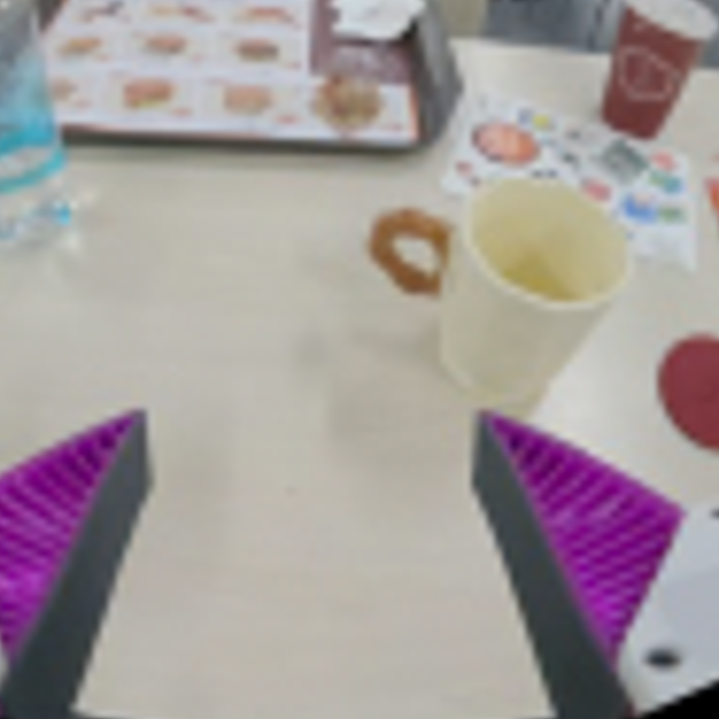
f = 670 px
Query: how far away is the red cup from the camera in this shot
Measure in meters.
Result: 0.482 m
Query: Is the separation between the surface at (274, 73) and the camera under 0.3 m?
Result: no
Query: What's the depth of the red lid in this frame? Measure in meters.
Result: 0.403 m
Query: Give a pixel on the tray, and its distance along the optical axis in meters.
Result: (220, 57), 0.543 m
